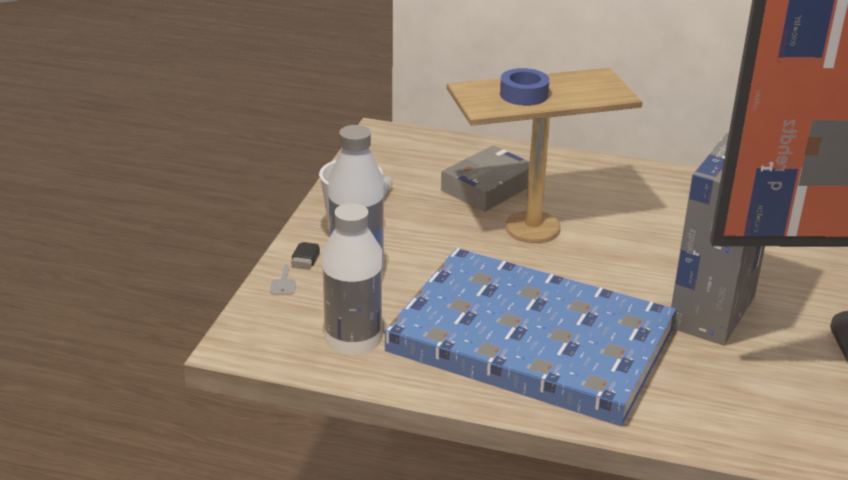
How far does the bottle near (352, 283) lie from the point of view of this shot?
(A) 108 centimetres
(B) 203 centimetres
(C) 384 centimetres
(A)
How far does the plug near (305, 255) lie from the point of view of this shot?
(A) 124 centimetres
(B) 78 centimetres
(A)
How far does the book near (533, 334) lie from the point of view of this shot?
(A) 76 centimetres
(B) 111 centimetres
(B)
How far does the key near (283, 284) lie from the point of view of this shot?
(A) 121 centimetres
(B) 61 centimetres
(A)
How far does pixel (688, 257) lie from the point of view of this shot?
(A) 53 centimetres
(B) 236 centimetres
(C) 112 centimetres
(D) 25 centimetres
(C)
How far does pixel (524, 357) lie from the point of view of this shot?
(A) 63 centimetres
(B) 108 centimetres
(B)
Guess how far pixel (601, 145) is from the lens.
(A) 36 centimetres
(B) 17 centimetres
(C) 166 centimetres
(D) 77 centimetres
(C)
